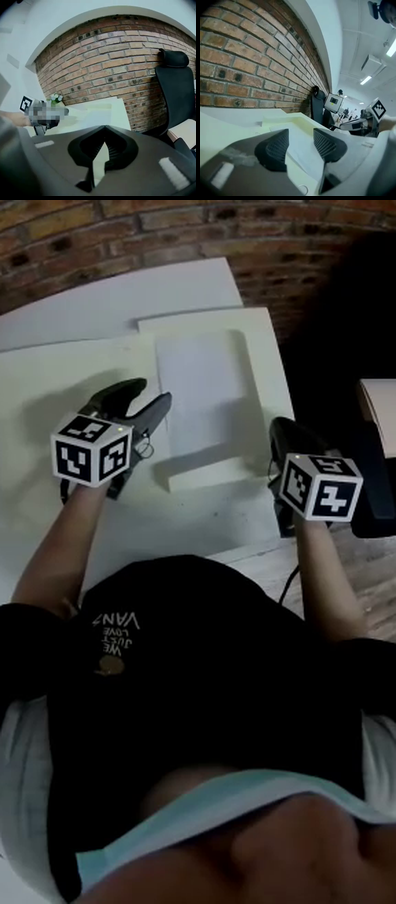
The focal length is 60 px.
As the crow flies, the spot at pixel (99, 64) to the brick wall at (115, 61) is 5.0 in.
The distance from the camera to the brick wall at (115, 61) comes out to 14.9 in.
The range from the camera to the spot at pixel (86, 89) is 20.3 in.
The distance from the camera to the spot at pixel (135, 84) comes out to 16.2 in.
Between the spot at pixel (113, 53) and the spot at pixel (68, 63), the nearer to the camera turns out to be the spot at pixel (113, 53).
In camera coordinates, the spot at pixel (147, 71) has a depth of 13.5 in.
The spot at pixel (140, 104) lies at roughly 18.4 in from the camera.
